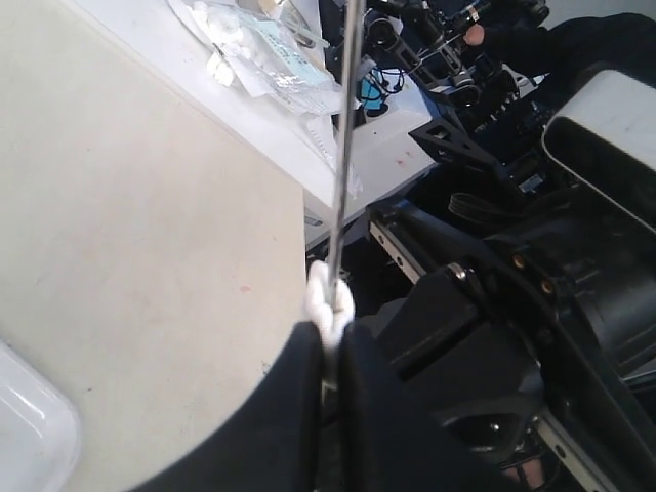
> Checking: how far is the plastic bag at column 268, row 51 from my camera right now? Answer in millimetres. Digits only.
766
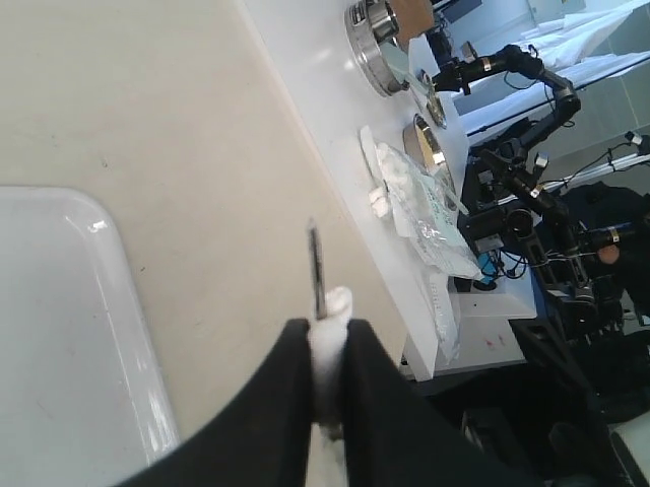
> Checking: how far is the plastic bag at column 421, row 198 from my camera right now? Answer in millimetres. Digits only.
824
